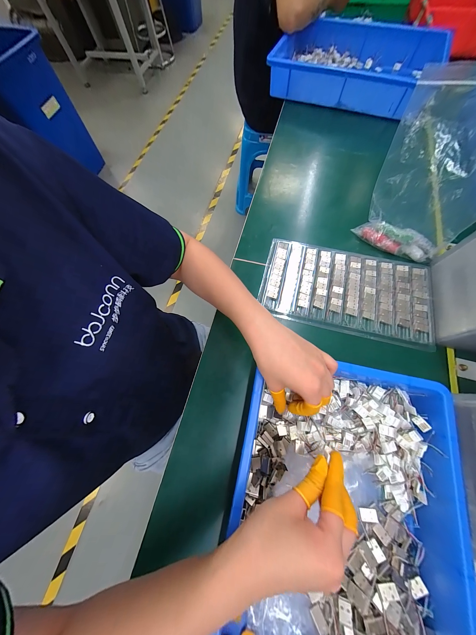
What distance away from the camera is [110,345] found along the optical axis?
20.5 centimetres

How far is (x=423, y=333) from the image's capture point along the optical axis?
1.093ft

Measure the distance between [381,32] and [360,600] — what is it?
117.2cm

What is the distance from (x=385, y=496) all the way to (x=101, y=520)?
1141 mm

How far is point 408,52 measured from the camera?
1.849 ft

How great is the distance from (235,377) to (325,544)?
0.204 meters

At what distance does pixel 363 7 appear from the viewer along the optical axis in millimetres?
731

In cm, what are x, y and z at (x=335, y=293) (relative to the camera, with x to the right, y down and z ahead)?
(17.7, -4.4, 36.4)

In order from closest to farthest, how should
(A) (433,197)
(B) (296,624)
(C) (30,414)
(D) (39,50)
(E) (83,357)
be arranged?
(C) (30,414), (E) (83,357), (B) (296,624), (A) (433,197), (D) (39,50)

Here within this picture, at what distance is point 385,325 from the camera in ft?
1.122

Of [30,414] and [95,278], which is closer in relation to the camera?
[30,414]

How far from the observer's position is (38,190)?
0.490 ft

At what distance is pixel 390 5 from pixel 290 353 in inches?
55.37

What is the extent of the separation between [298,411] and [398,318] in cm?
24.6

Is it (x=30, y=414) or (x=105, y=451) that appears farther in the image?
(x=105, y=451)

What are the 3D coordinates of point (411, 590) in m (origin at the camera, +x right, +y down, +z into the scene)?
(0.192, 0.302, 0.222)

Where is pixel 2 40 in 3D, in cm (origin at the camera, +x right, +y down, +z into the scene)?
(-134.8, -158.3, 114.8)

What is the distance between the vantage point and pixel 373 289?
0.363 m

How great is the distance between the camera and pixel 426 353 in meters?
0.328

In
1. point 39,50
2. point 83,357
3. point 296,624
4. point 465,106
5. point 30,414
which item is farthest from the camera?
point 39,50

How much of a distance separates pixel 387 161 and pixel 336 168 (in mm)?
197

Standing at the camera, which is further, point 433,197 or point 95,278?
point 433,197

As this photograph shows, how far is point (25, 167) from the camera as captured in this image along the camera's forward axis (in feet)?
0.471
